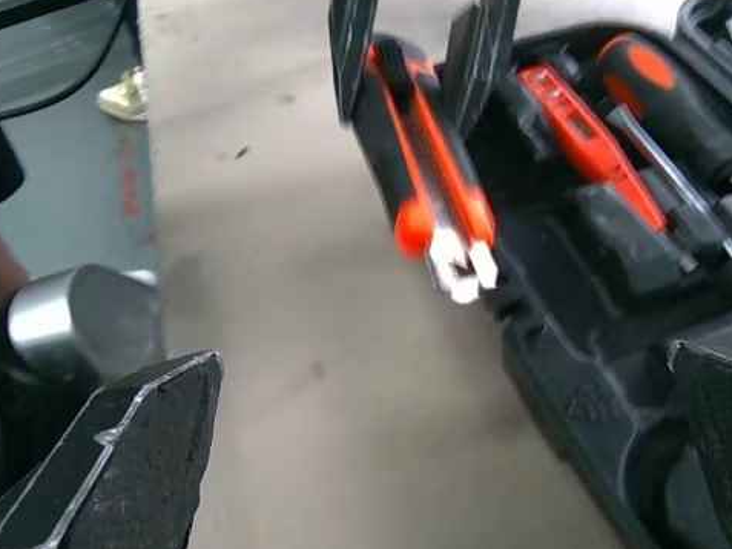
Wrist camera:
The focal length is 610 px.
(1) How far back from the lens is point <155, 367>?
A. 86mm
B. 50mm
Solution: A. 86mm
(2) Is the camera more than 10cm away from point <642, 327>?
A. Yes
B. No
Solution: A. Yes
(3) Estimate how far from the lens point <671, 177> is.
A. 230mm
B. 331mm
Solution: A. 230mm
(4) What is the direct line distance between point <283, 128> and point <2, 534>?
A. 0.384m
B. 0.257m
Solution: B. 0.257m
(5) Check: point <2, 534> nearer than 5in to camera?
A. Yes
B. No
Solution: A. Yes
